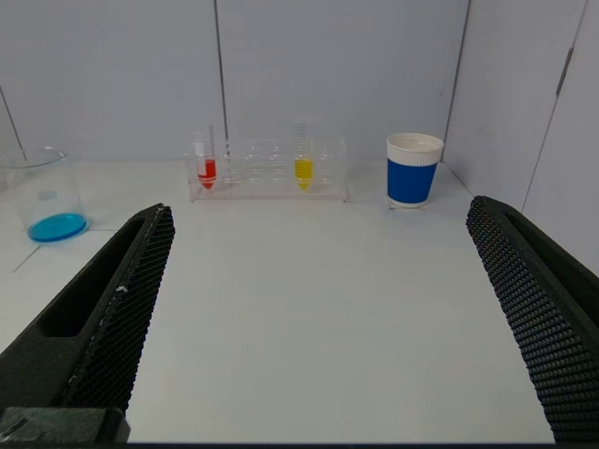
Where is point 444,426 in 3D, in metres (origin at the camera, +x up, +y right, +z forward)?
(-0.149, 0.107, 0.298)

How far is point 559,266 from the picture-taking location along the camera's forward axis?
9.6cm

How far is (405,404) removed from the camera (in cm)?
31.3

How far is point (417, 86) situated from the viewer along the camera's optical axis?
69.8 cm

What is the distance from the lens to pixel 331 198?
61.9cm

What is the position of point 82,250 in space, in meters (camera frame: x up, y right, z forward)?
(-0.032, -0.270, 0.496)

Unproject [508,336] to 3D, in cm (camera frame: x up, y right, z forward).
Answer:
(-10.3, 19.3, 37.6)

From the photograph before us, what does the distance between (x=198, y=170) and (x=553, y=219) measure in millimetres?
458

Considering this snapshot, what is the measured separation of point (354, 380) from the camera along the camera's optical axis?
33.2 cm

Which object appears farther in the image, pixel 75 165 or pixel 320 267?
pixel 75 165

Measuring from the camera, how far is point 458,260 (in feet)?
1.58

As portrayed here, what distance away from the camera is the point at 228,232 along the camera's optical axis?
1.757ft

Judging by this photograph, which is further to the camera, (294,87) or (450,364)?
(294,87)

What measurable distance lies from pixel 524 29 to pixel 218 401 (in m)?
0.52

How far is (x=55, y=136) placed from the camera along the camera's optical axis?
2.448ft

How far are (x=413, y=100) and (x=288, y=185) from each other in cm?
28.3

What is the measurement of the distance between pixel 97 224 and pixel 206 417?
1.181ft

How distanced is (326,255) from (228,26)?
419 mm

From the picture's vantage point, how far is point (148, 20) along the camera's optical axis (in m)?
0.65

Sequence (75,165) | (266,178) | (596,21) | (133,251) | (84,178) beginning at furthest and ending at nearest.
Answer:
(75,165)
(84,178)
(266,178)
(596,21)
(133,251)

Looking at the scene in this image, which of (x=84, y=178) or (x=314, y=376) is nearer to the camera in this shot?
(x=314, y=376)

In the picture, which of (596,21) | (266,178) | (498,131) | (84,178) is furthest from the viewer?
(84,178)

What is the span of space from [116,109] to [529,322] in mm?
769
